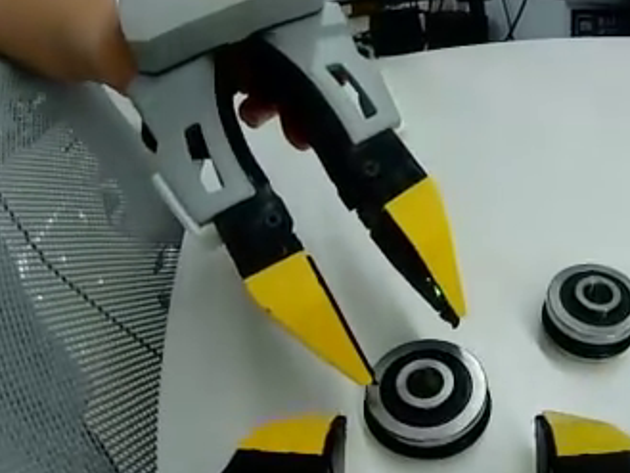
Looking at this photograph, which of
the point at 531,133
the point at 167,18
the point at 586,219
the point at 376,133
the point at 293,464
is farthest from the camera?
the point at 531,133

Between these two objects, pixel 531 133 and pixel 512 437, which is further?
pixel 531 133

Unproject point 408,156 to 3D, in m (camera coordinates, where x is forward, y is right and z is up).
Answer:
(0.134, 0.031, 0.028)

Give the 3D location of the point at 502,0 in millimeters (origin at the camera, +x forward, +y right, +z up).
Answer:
(1795, 958, 1329)

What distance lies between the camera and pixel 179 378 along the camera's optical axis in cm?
17.9

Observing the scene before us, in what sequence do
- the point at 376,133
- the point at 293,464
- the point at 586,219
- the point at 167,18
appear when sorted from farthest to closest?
the point at 586,219
the point at 376,133
the point at 167,18
the point at 293,464

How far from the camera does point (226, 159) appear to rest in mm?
131

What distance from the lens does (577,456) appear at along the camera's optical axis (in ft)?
0.22

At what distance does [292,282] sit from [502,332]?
0.09 meters

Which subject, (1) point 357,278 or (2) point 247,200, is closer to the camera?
(2) point 247,200

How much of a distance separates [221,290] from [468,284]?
0.13 meters

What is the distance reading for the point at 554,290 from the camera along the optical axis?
139 mm

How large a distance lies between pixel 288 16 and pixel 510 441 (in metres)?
0.17

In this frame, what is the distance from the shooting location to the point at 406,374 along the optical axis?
12.9 cm

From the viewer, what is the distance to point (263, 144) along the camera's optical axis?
38.3 cm

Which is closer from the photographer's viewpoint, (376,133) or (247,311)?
(376,133)

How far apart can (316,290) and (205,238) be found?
16.9 centimetres

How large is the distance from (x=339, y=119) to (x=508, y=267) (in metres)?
0.11

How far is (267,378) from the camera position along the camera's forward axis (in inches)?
6.60

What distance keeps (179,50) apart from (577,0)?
81.52 inches

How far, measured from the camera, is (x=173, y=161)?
0.13 metres

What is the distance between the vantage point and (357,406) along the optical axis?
0.475 feet

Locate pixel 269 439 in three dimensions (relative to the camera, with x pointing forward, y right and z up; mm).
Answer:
(98, -15, -53)
